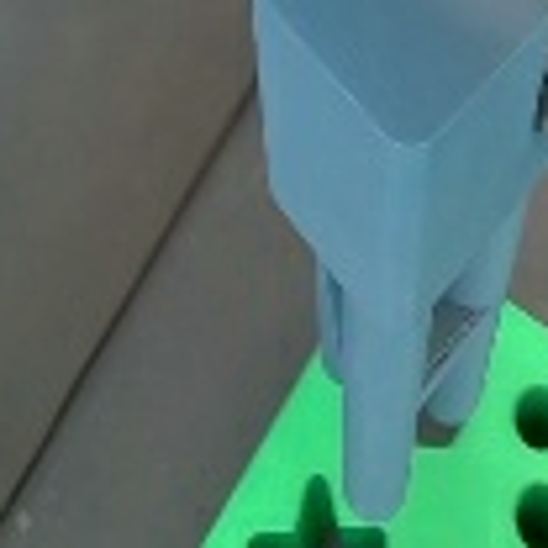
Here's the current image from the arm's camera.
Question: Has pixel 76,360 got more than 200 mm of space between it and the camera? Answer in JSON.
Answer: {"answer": true}

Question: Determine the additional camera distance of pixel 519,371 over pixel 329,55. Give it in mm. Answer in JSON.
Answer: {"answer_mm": 221}

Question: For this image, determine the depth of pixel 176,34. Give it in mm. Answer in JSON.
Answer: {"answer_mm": 468}

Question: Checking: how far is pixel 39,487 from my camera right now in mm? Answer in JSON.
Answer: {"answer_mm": 428}

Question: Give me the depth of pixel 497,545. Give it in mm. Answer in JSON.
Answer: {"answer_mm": 327}

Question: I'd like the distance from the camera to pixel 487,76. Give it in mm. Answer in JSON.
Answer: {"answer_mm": 130}

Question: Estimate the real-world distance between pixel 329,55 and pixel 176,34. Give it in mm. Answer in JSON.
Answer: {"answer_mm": 352}

